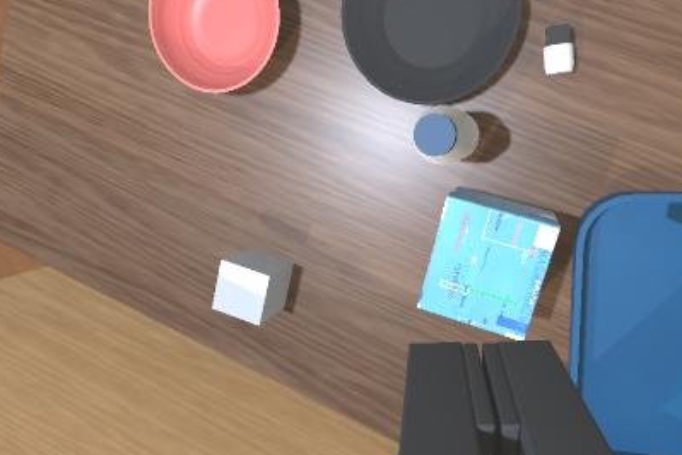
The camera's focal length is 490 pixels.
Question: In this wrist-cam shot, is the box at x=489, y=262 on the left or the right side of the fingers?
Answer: right

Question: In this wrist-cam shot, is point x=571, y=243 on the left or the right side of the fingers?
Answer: right

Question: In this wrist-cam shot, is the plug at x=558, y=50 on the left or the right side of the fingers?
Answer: right

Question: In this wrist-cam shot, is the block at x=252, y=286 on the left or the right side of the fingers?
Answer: left

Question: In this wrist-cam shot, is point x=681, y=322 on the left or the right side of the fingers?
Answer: right

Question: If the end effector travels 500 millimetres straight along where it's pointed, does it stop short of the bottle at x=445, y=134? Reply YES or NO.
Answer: NO

